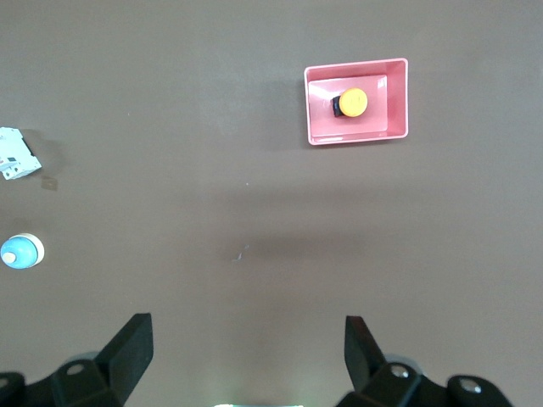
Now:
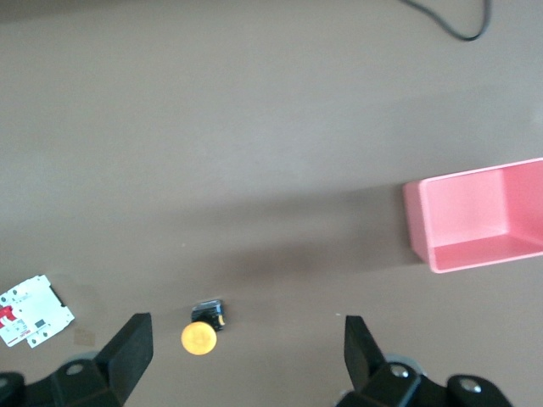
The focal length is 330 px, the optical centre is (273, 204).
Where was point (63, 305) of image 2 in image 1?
[32, 155]
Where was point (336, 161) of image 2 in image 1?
[253, 55]
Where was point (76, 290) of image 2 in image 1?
[43, 144]
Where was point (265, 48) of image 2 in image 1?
out of view
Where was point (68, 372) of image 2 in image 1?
on the gripper
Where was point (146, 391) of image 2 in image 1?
[96, 229]
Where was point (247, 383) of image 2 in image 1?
[173, 231]
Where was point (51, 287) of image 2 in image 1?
[23, 139]
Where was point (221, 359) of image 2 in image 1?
[154, 210]
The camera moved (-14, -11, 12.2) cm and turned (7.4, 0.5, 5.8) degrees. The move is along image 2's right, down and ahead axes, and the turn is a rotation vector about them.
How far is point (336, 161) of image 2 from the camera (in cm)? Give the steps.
In image 1: (253, 55)
Lens distortion: small
Corrected for the turn = (253, 55) rotated by (-7.4, -0.5, -5.8) degrees = (239, 106)
Disparity in x = 239 − 336 = -97 px
Pixels from centre = 239 − 273 = -34 px
Depth = (focal length × move right − pixels from centre × move ahead) ÷ disparity = (330 × (-14) − (-34) × 12.2) ÷ (-97) = (-4620 − (-414.8)) ÷ (-97) = -4205.2 ÷ (-97) = 43.4 cm
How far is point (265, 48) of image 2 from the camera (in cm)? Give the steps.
In image 1: out of view, so can't triangulate
Depth ≈ 42.0 cm
